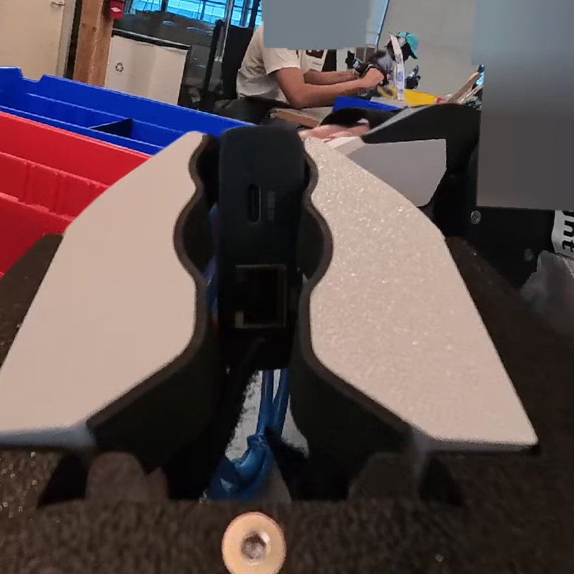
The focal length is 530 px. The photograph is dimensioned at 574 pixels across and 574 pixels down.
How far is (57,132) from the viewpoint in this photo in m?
0.30

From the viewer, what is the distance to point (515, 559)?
0.06 metres

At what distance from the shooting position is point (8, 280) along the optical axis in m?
0.08

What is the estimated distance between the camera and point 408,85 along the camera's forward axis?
8.847 feet

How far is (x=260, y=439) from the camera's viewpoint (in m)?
0.23

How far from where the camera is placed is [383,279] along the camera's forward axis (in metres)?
0.09

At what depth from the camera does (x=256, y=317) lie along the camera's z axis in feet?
0.39

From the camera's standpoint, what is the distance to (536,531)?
0.06 meters

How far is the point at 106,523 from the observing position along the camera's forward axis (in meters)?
0.06
